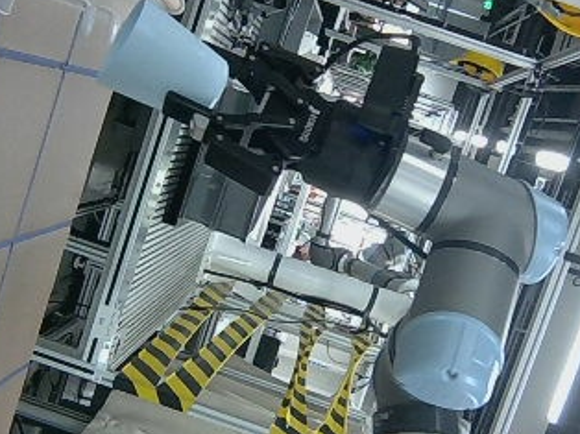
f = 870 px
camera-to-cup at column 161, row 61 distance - 63.9 cm
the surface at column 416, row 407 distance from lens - 65.9 cm
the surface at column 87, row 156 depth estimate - 124.7 cm
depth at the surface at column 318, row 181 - 66.2 cm
